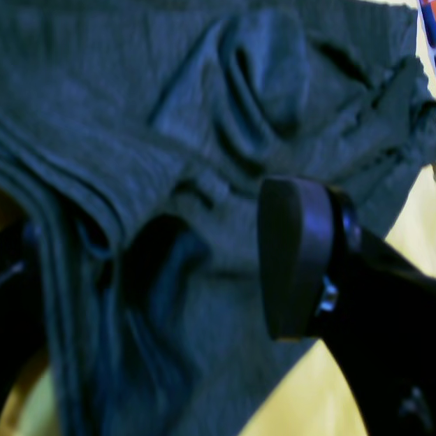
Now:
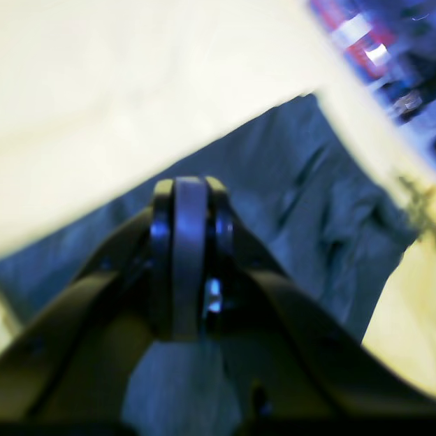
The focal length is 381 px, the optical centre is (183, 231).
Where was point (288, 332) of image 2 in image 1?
on the gripper
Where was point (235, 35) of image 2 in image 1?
out of view
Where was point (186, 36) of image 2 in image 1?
out of view
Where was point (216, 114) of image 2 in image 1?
out of view
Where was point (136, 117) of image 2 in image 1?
out of view
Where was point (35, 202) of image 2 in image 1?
out of view
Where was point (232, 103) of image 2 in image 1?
out of view
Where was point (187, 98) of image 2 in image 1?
out of view
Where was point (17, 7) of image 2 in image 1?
out of view
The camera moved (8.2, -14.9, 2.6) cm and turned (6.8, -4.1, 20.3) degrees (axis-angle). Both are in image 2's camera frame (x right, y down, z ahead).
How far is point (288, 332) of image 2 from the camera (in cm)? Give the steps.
In image 1: it moves with the camera, so can't triangulate
Estimated depth ~ 6.7 cm
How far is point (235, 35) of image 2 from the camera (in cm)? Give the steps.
In image 1: out of view, so can't triangulate
Estimated depth ~ 41.8 cm
